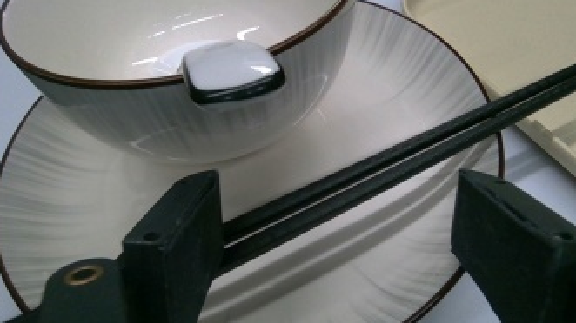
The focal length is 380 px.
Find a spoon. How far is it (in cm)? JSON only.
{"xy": [230, 70], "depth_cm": 6.8}
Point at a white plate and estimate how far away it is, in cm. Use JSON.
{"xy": [61, 217], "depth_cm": 14.1}
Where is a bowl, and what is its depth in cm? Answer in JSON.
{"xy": [173, 44], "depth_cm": 16.6}
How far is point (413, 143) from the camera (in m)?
0.12
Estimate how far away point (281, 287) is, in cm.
13.0
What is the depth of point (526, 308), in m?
0.07
